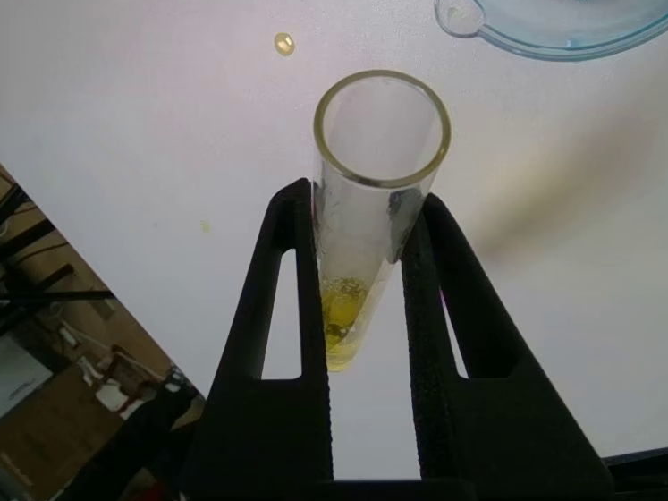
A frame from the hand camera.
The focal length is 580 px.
the depth at the spot at pixel [64, 353] (mm)?
about 2615 millimeters
What's the spatial distance between the spot at pixel [61, 478] and the spot at pixel [323, 88] (mm)?
about 2304 millimeters
Does the spot at pixel [47, 310] appear closer to the camera than the spot at pixel [323, 88] in this picture?
no
